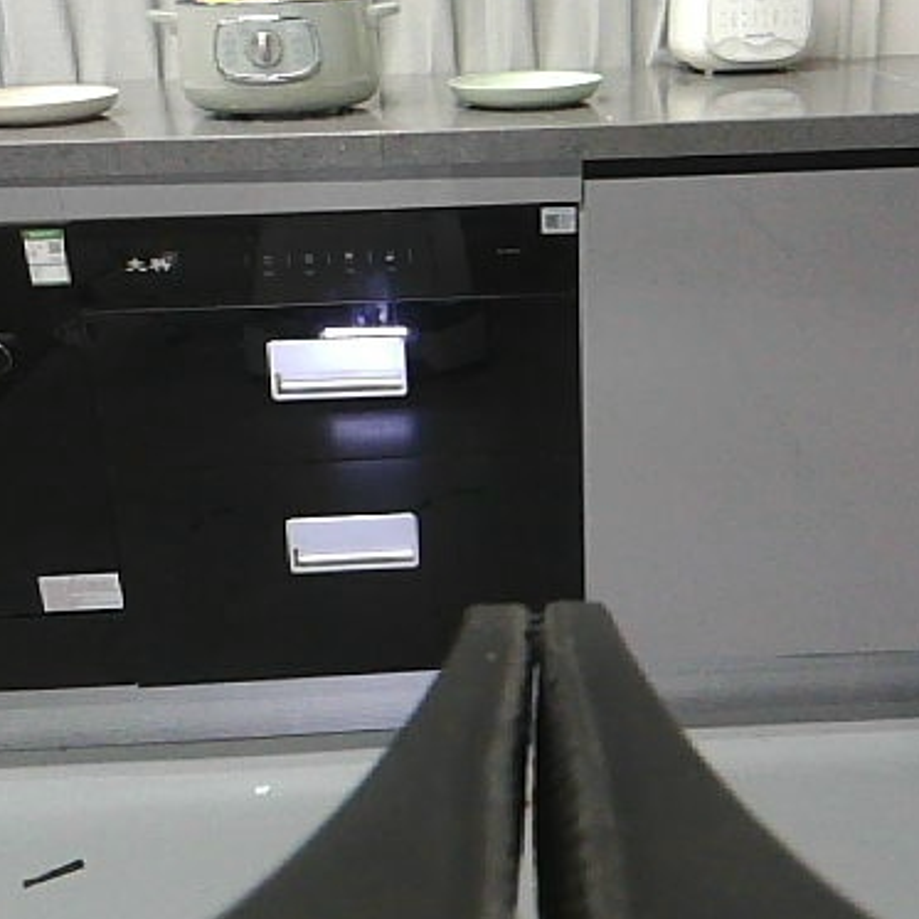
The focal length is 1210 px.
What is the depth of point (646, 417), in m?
1.496
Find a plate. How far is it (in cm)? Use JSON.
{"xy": [23, 104], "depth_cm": 142.8}
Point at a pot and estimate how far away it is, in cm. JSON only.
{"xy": [252, 55], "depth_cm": 139.6}
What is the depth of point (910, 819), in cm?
145.5
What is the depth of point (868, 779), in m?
1.524
